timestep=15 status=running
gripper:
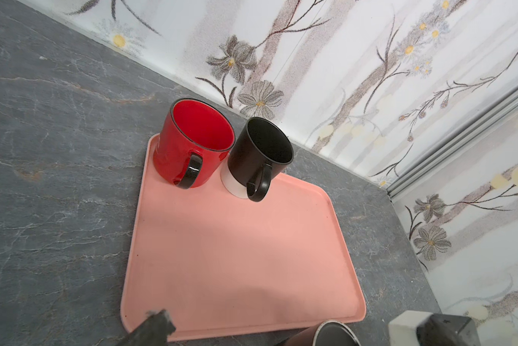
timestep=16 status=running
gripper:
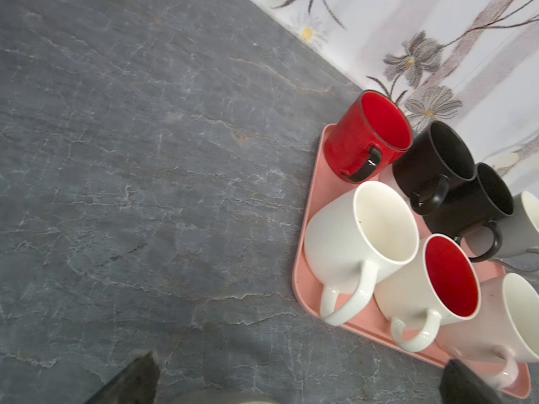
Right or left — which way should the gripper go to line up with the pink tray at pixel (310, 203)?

right

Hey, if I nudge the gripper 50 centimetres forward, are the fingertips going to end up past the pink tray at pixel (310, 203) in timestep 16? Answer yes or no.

Yes.

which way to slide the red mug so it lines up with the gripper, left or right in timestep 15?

right

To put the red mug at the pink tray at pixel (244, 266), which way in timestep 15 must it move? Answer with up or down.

down

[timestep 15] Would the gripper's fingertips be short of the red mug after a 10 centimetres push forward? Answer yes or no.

Yes.

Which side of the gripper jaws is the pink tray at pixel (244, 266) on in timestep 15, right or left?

left

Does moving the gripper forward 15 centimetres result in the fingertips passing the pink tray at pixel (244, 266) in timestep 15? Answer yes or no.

No.

